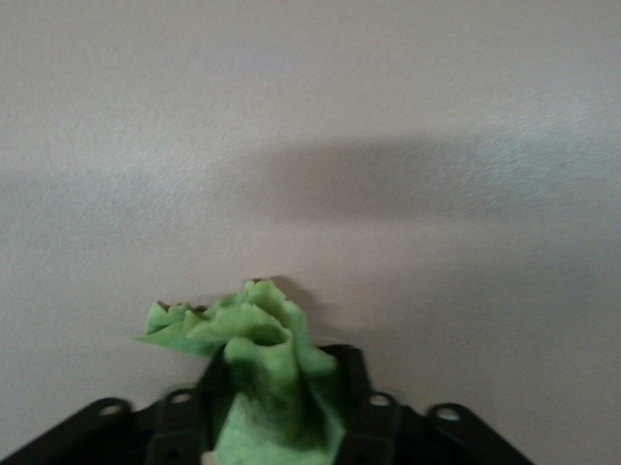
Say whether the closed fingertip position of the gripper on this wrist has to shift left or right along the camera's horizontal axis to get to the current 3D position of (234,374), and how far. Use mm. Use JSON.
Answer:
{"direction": "left", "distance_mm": 19}

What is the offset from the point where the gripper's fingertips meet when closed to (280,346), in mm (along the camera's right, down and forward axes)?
(-1, -23, -30)

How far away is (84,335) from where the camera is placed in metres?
0.157

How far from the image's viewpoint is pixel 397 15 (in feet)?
0.456

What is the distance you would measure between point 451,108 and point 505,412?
131 millimetres

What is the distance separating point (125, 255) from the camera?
15.2 centimetres

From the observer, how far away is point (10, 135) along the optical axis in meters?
0.145

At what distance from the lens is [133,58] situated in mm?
141

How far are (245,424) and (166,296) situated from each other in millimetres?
60

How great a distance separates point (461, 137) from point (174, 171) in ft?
0.371

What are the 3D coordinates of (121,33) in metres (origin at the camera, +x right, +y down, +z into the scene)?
(-0.072, -0.076, 0.140)

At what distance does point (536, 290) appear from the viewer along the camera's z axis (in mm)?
155

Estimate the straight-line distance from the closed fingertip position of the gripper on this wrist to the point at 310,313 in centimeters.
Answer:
3.3

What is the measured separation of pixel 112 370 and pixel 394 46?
0.574ft

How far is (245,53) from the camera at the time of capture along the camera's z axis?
5.54 inches

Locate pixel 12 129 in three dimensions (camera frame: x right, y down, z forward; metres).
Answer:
(-0.117, -0.042, 0.145)

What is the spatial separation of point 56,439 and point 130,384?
6.9cm

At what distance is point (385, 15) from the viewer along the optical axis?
13.9cm

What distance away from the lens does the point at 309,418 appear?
14.4 cm

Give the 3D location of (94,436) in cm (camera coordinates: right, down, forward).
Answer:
(-5.7, 5.2, 9.6)

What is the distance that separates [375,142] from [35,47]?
133 mm
